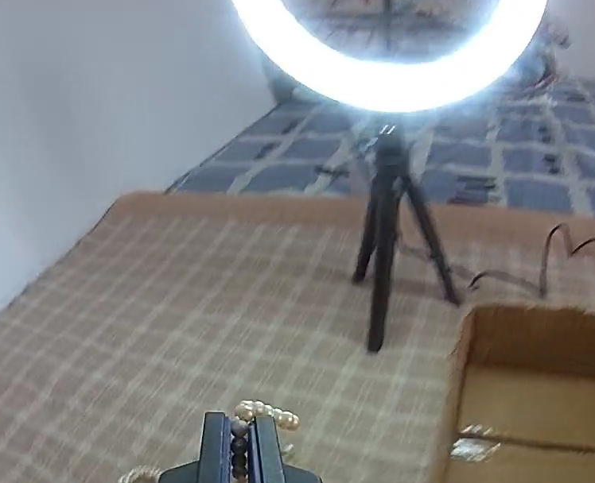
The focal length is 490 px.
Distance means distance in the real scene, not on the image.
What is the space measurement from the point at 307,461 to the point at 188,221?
18.23 inches

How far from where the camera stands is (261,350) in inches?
18.53

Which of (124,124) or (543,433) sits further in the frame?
(124,124)

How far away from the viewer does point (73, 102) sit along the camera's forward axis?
0.70m

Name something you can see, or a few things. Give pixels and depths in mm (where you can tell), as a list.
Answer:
- pearl necklace (280, 417)
- box (552, 460): 307 mm
- black tripod (385, 237): 438 mm

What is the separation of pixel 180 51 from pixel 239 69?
239 millimetres

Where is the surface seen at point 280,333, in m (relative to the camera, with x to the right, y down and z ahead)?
(-0.017, 0.093, 0.490)

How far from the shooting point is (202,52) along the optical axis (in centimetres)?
101.0

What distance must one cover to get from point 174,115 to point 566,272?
2.491ft

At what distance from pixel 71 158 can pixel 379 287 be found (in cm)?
53.1

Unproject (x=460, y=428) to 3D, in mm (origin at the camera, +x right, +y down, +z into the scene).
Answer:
(131, 141, 347)

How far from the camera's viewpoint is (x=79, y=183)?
2.401ft

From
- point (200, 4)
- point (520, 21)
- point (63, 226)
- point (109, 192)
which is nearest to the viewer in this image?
point (520, 21)

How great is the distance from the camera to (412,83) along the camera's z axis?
14.60 inches

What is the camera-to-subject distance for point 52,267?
0.68 m

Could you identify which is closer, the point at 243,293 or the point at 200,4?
the point at 243,293

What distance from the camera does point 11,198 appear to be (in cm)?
60.8

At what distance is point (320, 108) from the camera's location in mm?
1246
